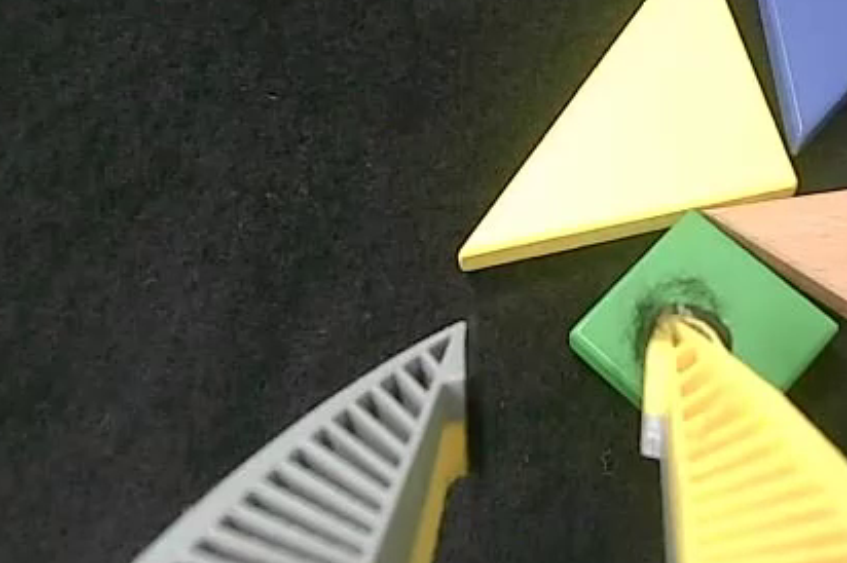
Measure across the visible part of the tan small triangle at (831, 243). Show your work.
Physical span ≈ 2.4 cm
Edge pixels: (825, 194), (842, 316)
Span in pixels = √((842 - 825)² + (316 - 194)²) = 123 px
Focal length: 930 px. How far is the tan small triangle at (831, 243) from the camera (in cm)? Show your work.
Depth = focal length · physical span / span in pixels = 930 · 2.4 / 123 = 18.1 cm
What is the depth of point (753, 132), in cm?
18.6
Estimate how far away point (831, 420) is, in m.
0.169
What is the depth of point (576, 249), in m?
0.184
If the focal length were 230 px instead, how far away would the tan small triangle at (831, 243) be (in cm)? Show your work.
Depth = focal length · physical span / span in pixels = 230 · 2.4 / 123 = 4.5 cm
